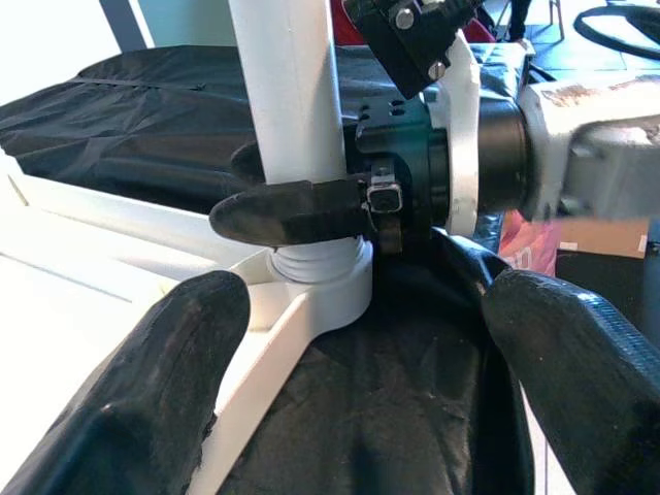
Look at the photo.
> Let me know the depth of the surface at [155, 265]. Tell me briefly.
25.0cm.
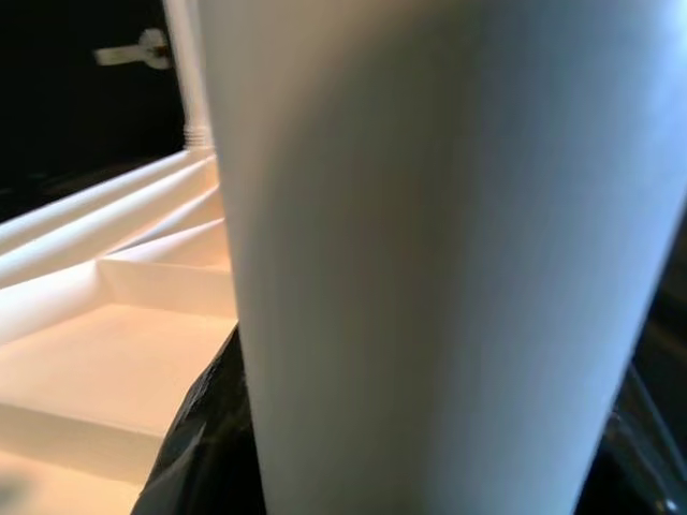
> Let me know the depth of the surface at [266, 499]. Tell me briefly.
6.3cm.
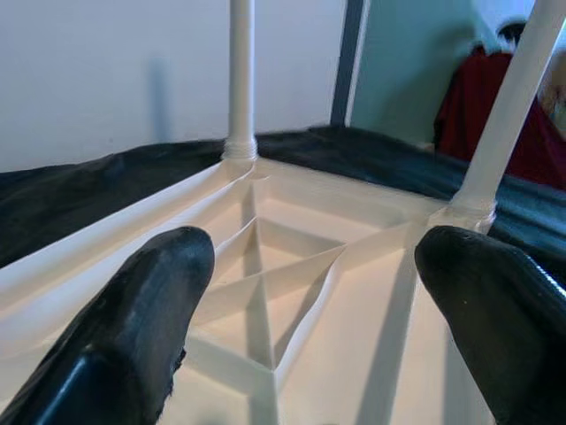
> Let me know the depth of the surface at [271, 289]. Tell me briefly.
26.8cm.
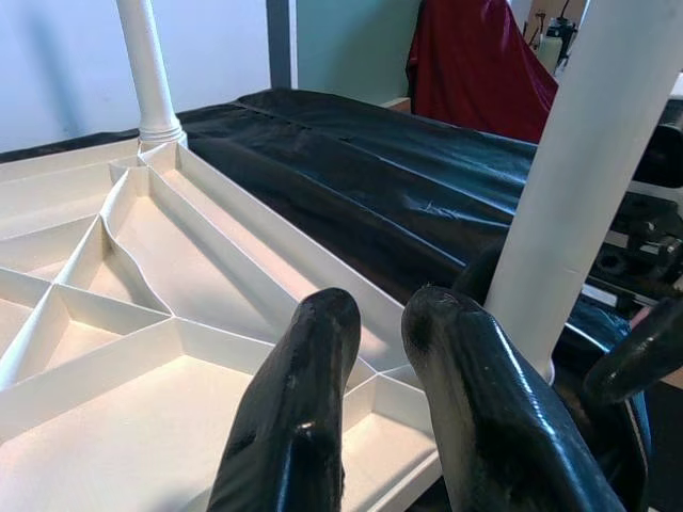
> Let me know the depth of the surface at [19, 361]. Tell me briefly.
20.1cm.
